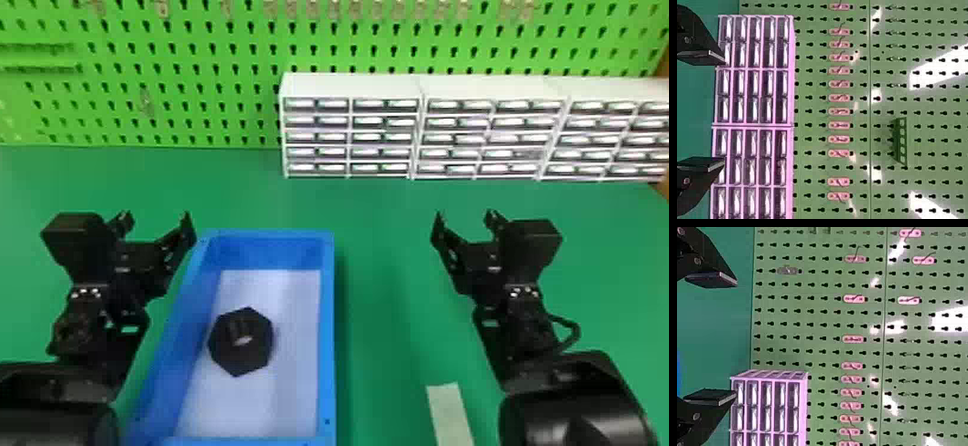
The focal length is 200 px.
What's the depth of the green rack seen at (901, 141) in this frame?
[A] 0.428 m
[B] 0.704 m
[B]
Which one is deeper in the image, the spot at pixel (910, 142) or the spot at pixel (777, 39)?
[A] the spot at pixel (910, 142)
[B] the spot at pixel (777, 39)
[A]
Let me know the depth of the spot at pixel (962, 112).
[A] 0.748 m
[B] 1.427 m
[A]
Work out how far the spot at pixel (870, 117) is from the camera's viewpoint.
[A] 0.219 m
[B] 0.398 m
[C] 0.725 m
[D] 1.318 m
[C]
